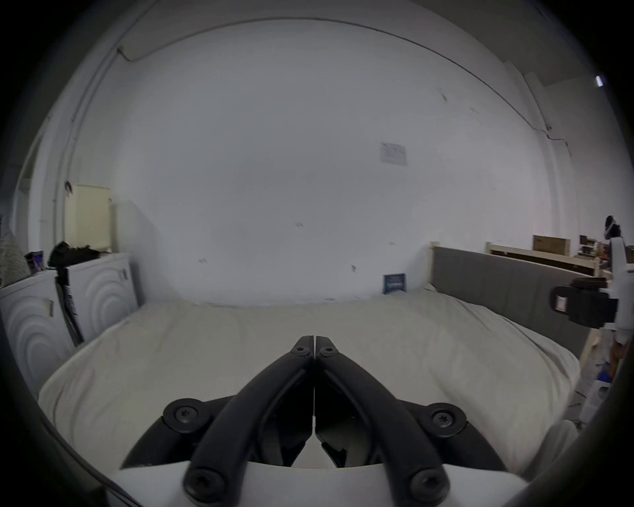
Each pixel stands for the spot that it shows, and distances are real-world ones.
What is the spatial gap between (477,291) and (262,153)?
57.99 inches

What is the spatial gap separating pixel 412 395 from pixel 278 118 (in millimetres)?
1510

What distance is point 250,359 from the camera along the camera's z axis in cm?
54.2

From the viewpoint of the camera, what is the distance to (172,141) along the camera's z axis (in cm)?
91.2

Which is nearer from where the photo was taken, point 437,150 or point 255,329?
point 255,329

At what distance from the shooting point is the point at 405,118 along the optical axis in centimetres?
111.1

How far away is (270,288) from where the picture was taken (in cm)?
114.4

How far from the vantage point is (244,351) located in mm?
584

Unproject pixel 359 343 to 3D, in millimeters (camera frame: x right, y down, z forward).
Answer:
(158, 334, 645)

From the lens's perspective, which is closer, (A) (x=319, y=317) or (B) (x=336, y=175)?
(A) (x=319, y=317)

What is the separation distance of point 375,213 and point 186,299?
4.655ft

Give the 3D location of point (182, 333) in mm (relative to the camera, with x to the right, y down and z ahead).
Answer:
(-588, 345, 633)

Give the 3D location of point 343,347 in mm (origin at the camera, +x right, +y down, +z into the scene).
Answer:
(94, 337, 622)

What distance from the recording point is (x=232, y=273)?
110.3cm

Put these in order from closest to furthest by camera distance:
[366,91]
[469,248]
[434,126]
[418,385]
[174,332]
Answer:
[418,385] < [174,332] < [366,91] < [434,126] < [469,248]

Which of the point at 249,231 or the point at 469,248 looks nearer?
the point at 249,231

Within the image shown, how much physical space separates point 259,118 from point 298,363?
1.363 metres

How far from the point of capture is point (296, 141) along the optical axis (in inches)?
41.23

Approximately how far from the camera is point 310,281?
117.2 centimetres

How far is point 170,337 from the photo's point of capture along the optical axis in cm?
58.9

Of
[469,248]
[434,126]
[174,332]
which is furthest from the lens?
[469,248]

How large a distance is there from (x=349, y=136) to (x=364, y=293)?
1.070 m

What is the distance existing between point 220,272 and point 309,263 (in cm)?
57.5
